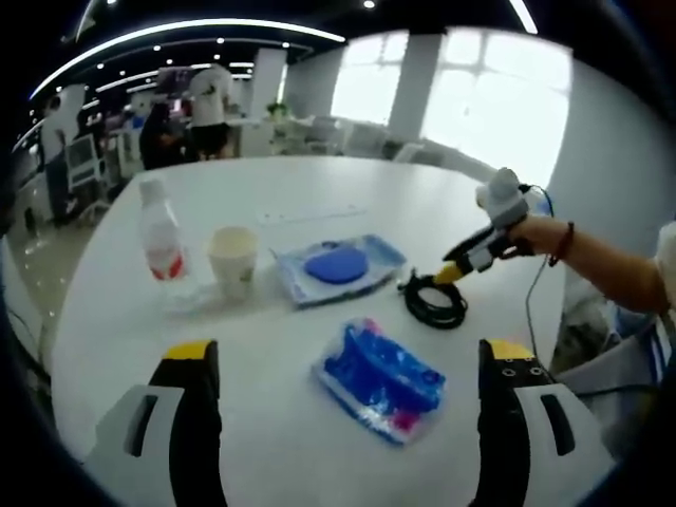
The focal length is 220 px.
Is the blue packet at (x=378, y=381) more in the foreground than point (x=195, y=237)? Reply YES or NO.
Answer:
YES
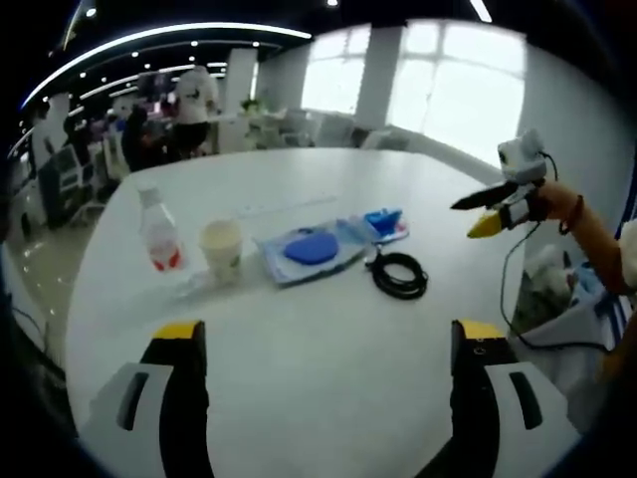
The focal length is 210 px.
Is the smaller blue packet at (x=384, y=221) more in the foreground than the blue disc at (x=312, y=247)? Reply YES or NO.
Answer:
NO
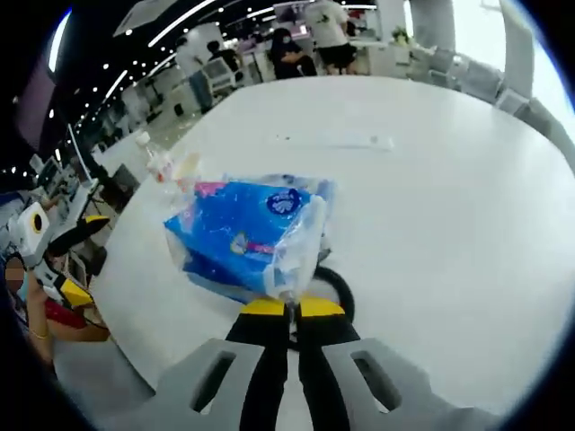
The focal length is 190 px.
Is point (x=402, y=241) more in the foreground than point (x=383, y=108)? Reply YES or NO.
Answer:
YES
